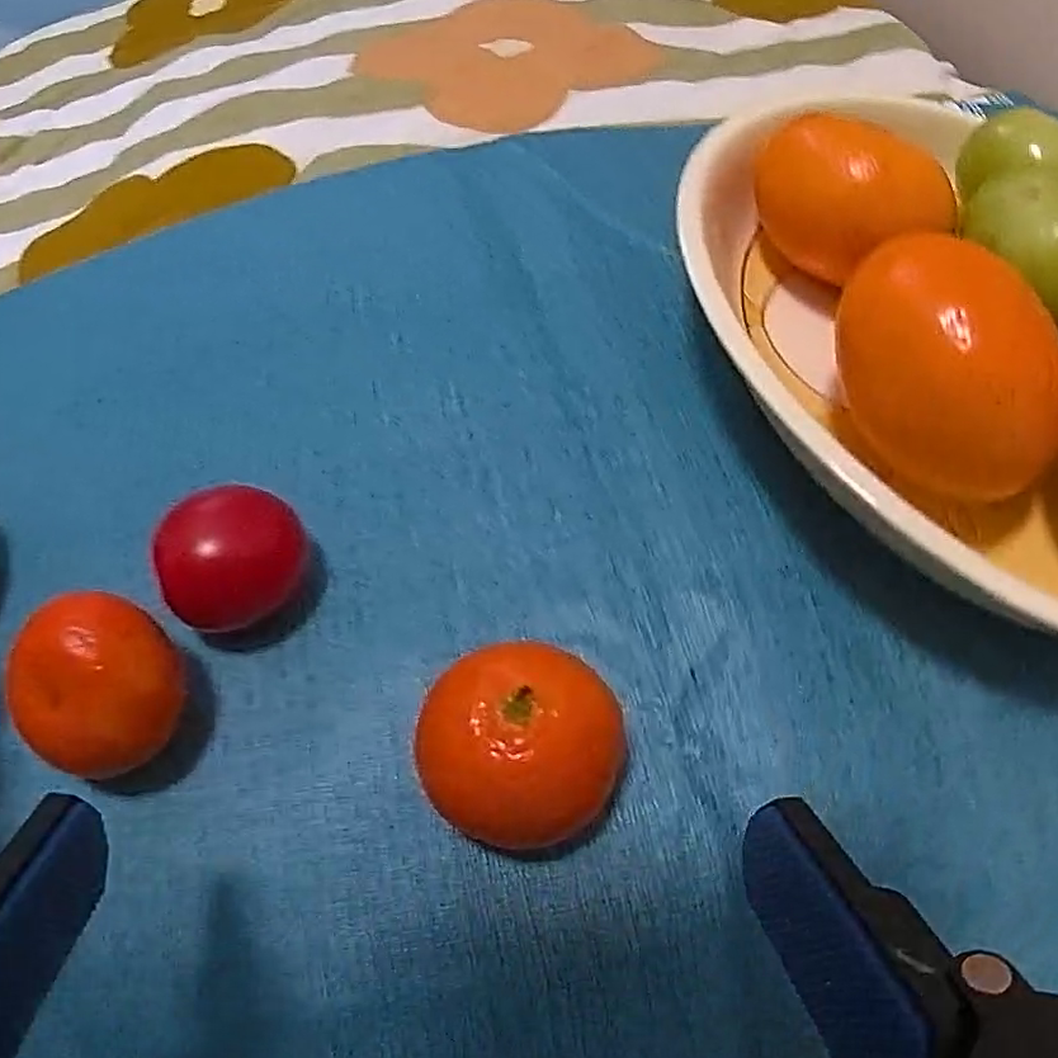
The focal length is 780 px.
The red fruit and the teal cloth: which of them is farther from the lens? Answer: teal cloth
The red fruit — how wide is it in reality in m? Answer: 0.032
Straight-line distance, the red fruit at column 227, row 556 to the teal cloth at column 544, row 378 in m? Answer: 0.090
